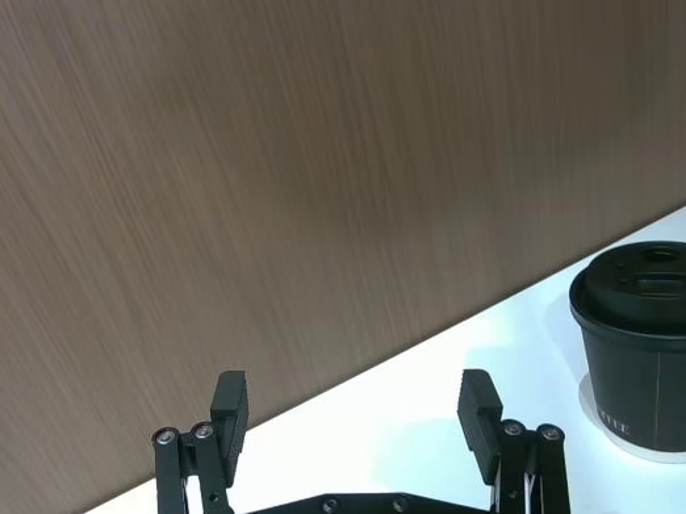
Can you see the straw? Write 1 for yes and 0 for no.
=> 0
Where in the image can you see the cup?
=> (x=666, y=345)
